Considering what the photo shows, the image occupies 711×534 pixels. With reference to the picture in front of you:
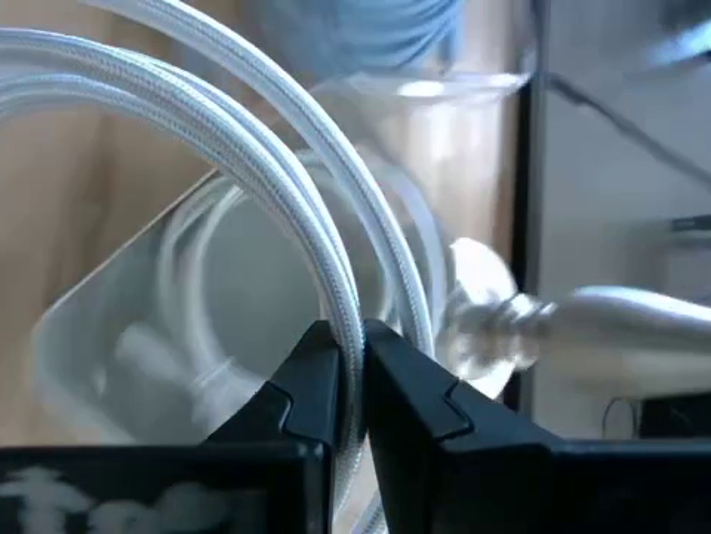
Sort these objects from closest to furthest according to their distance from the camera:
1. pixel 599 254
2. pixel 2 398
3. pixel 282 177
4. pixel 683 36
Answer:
1. pixel 282 177
2. pixel 2 398
3. pixel 599 254
4. pixel 683 36

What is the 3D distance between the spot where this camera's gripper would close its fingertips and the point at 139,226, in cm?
19.1

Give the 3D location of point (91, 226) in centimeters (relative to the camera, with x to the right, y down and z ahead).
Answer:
(-13.8, -2.1, 24.0)

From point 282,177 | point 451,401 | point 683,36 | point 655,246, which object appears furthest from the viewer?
point 683,36

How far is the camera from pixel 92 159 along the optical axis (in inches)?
9.49

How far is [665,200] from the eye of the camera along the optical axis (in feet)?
8.796

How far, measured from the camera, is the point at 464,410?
0.068 metres

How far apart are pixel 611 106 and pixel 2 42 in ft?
8.945

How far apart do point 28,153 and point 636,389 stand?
331 millimetres

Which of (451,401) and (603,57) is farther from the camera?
(603,57)

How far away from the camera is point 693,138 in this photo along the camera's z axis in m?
2.923

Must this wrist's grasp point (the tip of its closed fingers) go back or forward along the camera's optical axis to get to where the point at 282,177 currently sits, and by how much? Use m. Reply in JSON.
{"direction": "back", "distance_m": 0.019}

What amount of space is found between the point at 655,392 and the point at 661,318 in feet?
0.129

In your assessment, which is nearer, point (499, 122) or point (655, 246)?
point (499, 122)

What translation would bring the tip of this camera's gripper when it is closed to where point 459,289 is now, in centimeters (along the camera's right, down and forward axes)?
(7.2, -0.2, 24.1)

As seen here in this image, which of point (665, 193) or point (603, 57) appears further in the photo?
point (665, 193)

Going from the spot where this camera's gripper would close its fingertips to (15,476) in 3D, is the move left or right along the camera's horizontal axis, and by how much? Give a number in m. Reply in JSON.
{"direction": "left", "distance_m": 0.024}

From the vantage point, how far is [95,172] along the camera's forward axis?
0.793 feet

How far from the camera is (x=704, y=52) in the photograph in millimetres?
3060

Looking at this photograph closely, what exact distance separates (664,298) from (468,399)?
9.47 inches

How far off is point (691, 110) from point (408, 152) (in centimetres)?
325.5

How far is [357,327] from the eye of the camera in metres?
0.094

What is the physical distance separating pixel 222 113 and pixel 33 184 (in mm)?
192

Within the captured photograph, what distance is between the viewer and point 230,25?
292 millimetres

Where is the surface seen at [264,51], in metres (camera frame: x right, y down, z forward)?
(-0.059, -0.139, 0.306)

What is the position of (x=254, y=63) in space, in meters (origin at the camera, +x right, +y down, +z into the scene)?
(-0.020, -0.040, 0.094)

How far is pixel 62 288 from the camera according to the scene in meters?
0.230
